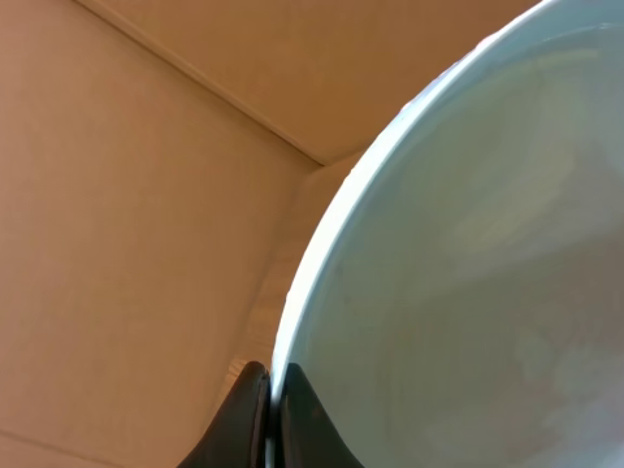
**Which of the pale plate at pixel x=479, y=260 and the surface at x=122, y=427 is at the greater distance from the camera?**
the surface at x=122, y=427

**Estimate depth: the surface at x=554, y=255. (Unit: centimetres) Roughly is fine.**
12 cm

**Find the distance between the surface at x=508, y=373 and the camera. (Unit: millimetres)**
123 mm

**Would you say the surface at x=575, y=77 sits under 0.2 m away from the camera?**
yep

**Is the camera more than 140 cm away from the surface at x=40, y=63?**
nope

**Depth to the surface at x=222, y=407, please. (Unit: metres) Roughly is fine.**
0.07 m

